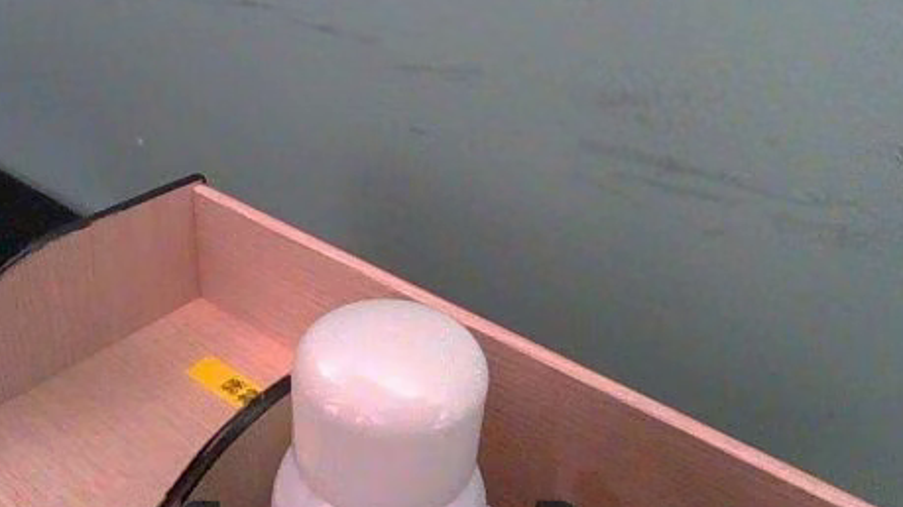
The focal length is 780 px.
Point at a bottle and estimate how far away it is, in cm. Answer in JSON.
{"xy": [378, 496], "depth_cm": 13.6}
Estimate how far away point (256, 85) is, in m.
0.39
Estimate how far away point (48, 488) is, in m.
0.25
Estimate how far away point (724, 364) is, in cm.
29.3
